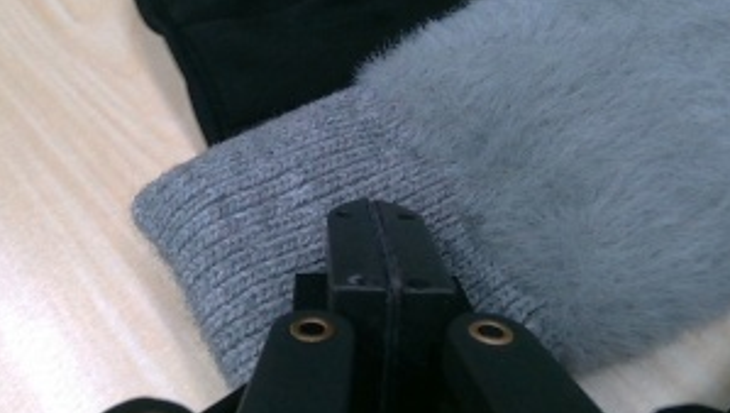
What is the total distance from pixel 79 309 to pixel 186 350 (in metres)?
0.031

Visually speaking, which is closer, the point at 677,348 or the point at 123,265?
the point at 677,348

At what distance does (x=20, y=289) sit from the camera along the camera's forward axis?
5.19 inches

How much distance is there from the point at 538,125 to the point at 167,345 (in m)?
0.101

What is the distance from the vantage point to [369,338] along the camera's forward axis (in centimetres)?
7.8

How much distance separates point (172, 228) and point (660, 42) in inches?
4.63

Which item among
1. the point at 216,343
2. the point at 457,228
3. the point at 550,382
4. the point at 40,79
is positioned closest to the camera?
the point at 550,382

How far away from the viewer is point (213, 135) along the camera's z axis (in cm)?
14.1

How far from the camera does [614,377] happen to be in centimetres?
10.1

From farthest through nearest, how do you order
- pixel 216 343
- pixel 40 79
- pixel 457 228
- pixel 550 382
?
pixel 40 79, pixel 457 228, pixel 216 343, pixel 550 382

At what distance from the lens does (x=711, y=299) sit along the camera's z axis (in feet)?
0.341

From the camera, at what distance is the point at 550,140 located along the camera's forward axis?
11.9cm

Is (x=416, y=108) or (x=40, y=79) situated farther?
(x=40, y=79)

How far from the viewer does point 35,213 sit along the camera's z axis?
0.460 feet

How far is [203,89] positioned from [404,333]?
9.2 cm

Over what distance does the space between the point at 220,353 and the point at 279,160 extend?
42 millimetres

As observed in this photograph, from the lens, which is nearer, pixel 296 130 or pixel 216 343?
pixel 216 343

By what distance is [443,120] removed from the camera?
12.6 centimetres

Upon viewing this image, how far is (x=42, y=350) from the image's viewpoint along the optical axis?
0.126 metres

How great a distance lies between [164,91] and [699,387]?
0.517 feet

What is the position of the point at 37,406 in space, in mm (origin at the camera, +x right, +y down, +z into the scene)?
(-79, 48, 120)

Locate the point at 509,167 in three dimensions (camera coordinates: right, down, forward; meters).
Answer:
(0.031, -0.009, 0.121)

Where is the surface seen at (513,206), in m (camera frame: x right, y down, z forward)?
(0.031, 0.000, 0.117)
